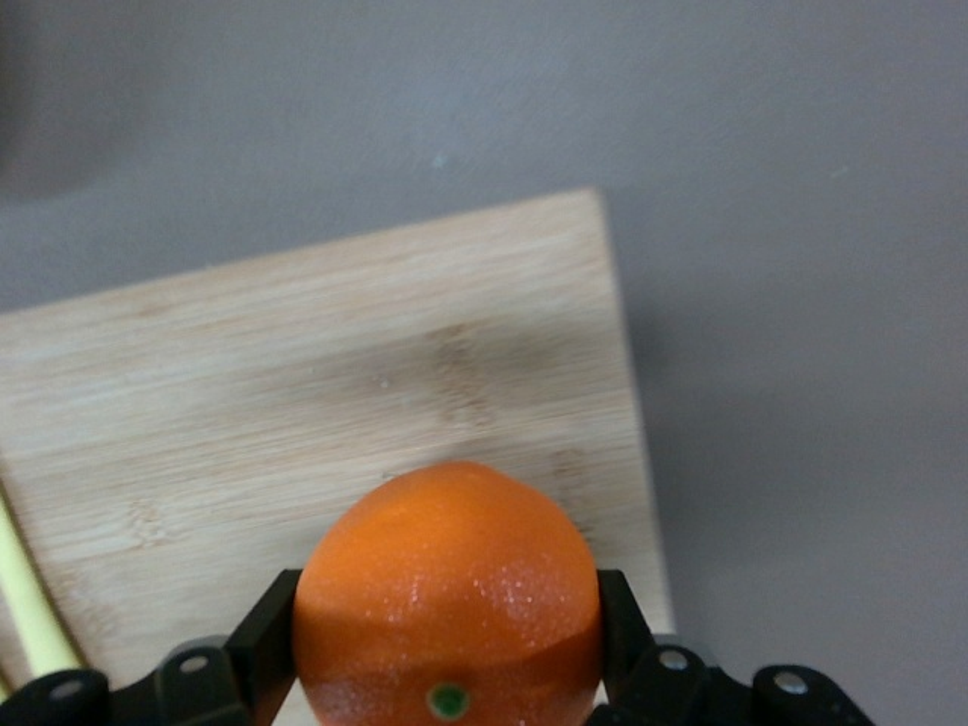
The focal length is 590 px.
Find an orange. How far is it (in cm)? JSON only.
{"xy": [448, 598], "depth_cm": 12.0}
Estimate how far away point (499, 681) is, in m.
0.118
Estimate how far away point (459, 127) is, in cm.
19.4
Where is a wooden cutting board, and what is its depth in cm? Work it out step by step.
Position in the image: (303, 410)
Edges: (14, 507), (635, 407)
Apparent span = √((635 - 14)² + (507 - 407)²) = 629 px
Actual span ≈ 22.4 cm
Depth = focal length × actual span / apparent span = 590 × 22.4 / 629 = 21.0 cm
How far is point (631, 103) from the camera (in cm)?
19.2
